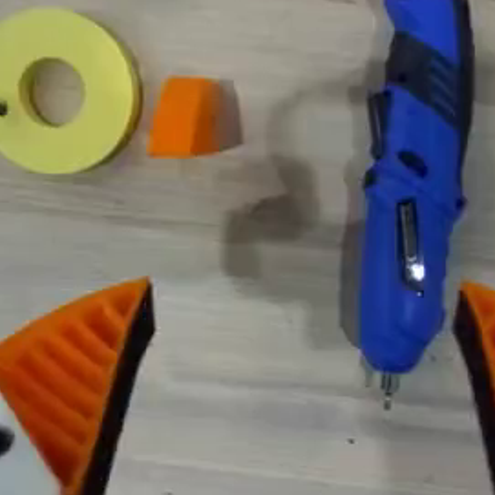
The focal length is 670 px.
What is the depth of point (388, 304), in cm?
35.7
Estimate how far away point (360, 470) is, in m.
0.418
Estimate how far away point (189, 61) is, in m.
0.376
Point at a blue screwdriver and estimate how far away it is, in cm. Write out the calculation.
Location: (421, 105)
Endpoints: (366, 192), (464, 201)
Size in pixels = √((464 - 366)² + (201 - 192)²) = 98 px
Physical size ≈ 5.3 cm
Distance = focal length · physical size / size in pixels = 670 · 5.3 / 98 = 36.2 cm
